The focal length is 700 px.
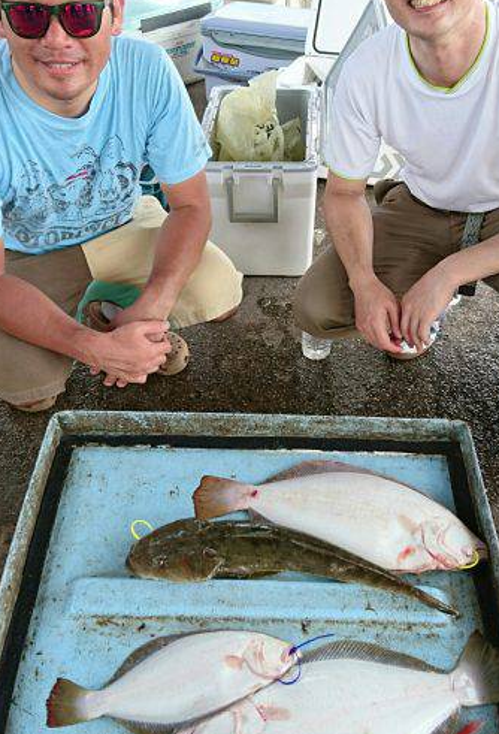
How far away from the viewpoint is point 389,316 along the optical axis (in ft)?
6.80

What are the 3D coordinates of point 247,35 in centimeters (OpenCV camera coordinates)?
(-1, -175, 363)

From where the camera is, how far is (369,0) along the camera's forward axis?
346 cm

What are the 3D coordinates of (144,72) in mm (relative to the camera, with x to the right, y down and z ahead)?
(-307, -860, 2032)

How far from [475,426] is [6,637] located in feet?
5.15

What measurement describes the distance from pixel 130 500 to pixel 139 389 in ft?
2.93

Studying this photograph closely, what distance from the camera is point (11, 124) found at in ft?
6.22

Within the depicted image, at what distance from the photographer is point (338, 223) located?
7.21 ft

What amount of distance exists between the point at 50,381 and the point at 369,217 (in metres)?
1.13

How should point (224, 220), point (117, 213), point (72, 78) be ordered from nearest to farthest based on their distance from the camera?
point (72, 78)
point (117, 213)
point (224, 220)

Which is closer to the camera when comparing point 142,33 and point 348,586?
point 348,586

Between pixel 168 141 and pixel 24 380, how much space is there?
0.85 metres

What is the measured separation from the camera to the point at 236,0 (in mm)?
4563

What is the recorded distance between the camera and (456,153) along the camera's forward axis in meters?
2.08

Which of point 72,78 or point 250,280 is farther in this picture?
point 250,280

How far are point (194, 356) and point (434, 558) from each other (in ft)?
4.60

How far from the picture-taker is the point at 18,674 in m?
1.39

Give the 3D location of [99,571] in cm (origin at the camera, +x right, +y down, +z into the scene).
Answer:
(-32, 44, 154)

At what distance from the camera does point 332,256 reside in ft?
7.64

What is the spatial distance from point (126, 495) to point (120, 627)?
32cm

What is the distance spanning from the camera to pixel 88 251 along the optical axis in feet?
7.54

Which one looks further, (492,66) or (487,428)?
(487,428)

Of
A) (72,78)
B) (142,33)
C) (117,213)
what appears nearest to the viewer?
(72,78)
